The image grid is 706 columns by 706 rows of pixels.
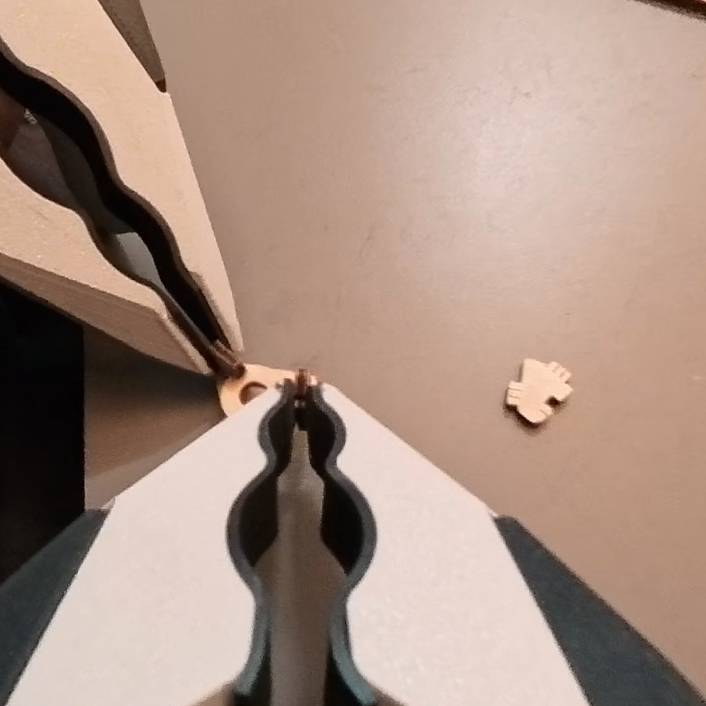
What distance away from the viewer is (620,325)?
0.592 ft

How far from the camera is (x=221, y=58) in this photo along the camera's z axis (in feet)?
0.757

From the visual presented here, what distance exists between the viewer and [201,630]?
71 millimetres

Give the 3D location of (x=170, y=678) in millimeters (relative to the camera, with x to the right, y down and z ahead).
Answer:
(-20, 36, 65)

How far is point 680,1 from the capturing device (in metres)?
0.224

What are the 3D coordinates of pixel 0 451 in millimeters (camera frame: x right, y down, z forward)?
(-100, 29, 174)

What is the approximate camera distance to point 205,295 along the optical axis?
164mm

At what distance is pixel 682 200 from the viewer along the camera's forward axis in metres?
0.195

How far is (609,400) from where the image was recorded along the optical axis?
0.564 feet

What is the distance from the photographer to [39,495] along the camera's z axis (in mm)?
171

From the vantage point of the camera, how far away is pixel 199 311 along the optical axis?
167mm

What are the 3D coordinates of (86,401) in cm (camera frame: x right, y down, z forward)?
(-7.7, 1.5, 18.1)
